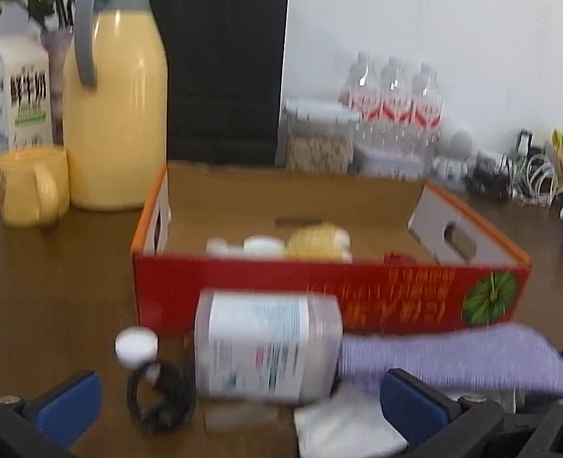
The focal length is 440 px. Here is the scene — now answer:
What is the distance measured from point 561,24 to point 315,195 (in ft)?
2.635

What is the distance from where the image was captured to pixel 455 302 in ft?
1.110

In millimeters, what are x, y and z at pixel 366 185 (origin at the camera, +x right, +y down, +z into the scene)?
(106, -55, 535)

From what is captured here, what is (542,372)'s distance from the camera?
0.198 metres

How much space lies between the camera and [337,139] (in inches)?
26.67

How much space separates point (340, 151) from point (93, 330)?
488 millimetres

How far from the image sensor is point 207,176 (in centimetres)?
50.0

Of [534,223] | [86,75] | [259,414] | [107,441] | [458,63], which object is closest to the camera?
[107,441]

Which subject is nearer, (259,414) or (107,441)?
(107,441)

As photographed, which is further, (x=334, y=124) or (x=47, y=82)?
(x=334, y=124)

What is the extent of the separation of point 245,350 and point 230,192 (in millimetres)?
296

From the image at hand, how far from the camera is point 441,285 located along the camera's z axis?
0.328 metres

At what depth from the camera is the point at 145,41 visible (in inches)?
19.22

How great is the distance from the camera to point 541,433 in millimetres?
74

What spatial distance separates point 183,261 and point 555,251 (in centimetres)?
57.5

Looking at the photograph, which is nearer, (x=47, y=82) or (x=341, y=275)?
(x=341, y=275)

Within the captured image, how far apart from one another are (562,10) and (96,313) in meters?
1.098

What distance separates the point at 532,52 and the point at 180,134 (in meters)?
0.778

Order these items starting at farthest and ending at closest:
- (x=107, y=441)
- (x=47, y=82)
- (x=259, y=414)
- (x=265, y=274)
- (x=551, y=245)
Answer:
1. (x=551, y=245)
2. (x=47, y=82)
3. (x=265, y=274)
4. (x=259, y=414)
5. (x=107, y=441)

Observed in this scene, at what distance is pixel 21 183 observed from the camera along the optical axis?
0.443 meters

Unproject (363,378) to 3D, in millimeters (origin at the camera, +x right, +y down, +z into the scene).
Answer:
(42, 73, 205)

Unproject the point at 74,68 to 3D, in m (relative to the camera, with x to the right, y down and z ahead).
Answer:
(-0.243, -0.199, 0.460)

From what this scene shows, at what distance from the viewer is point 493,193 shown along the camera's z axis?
2.673 feet
